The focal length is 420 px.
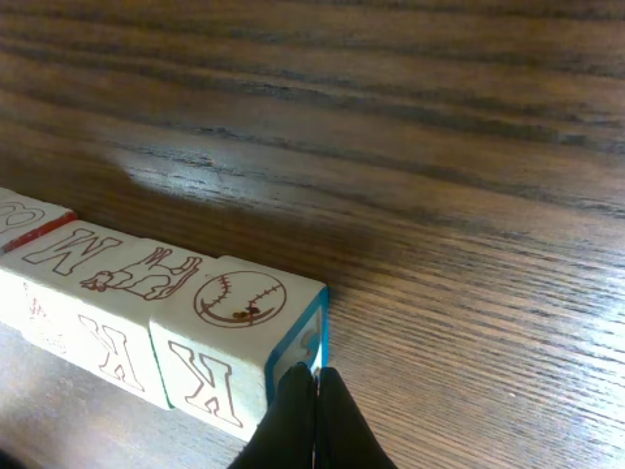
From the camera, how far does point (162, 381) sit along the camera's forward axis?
10.0 cm

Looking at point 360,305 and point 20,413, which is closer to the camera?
point 360,305

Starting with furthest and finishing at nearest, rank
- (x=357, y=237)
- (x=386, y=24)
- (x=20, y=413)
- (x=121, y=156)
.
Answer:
(x=20, y=413) → (x=121, y=156) → (x=357, y=237) → (x=386, y=24)

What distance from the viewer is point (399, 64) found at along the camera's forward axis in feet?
0.238

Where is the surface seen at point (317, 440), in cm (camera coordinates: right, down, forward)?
(0.1, 3.6, 7.4)

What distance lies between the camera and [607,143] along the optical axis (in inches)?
2.52

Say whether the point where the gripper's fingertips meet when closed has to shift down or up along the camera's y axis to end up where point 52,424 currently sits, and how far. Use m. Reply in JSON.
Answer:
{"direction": "down", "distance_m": 0.083}

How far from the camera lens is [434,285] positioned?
8.9cm

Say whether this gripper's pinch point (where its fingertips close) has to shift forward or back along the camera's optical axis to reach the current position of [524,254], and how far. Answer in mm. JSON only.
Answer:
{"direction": "back", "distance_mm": 17}

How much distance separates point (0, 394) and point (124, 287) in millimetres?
259

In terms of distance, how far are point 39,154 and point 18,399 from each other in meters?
0.213

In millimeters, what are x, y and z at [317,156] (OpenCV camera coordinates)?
(1, -16, 88)

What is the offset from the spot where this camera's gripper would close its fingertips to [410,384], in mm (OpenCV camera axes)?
(25, 3, 11)

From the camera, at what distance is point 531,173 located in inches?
2.79

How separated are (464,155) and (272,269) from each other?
0.055 metres

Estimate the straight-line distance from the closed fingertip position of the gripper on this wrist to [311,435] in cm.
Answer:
2.5

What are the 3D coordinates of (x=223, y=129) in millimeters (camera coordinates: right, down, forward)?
(-20, -24, 96)

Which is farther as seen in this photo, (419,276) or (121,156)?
(121,156)

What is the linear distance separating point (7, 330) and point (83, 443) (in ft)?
0.273

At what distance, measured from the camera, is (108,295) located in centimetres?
10.2

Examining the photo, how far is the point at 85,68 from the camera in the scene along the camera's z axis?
10.7 centimetres

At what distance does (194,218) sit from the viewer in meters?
0.114

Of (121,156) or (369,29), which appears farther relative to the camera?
(121,156)

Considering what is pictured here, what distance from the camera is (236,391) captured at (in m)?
0.087

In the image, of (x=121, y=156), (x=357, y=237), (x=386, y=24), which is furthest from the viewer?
(x=121, y=156)
